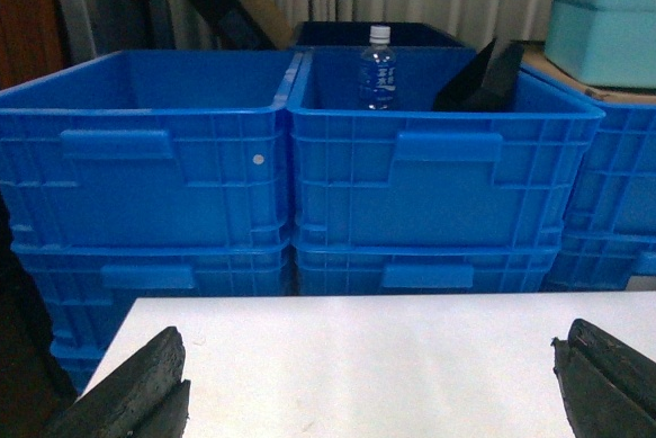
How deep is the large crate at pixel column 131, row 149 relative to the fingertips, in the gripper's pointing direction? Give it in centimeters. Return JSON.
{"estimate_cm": 34.6}

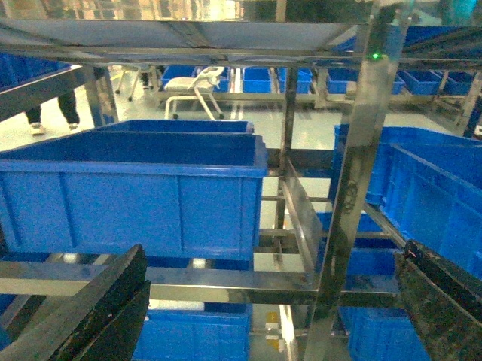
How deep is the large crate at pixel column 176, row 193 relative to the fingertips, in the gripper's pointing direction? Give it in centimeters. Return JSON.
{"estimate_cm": 32.9}

